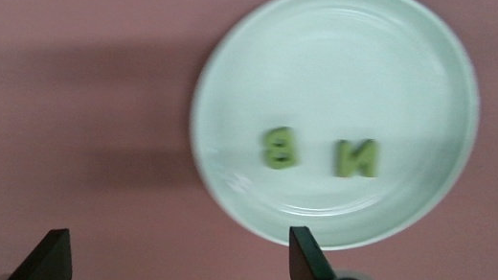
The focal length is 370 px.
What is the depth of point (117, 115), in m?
0.288
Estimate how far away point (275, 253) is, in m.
0.314
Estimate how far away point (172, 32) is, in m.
0.271
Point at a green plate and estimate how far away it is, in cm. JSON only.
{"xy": [327, 58], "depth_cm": 26.9}
